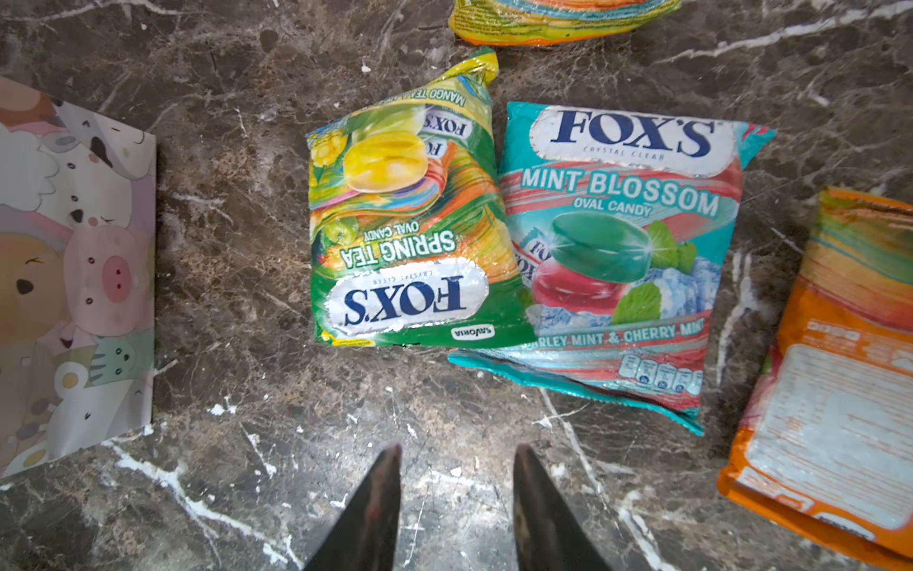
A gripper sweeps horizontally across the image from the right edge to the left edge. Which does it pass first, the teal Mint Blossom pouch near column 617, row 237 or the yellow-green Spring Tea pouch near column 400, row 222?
the teal Mint Blossom pouch
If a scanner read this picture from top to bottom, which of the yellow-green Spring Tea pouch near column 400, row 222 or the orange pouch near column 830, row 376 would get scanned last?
the orange pouch
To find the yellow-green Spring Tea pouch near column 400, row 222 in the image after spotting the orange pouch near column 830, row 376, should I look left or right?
left
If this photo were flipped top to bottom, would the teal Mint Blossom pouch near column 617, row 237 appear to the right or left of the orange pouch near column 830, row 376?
left
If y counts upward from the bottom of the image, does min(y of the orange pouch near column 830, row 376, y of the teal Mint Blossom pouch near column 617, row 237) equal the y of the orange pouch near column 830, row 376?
yes
